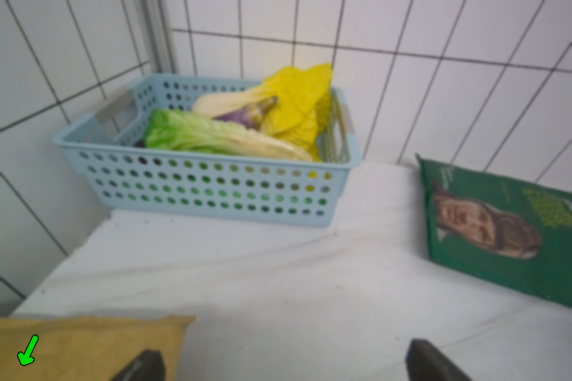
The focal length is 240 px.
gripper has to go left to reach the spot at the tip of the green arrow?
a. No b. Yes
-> b. Yes
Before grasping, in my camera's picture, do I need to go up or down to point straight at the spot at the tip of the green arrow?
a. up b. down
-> b. down
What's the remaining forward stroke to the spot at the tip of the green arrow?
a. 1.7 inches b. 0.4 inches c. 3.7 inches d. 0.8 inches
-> a. 1.7 inches
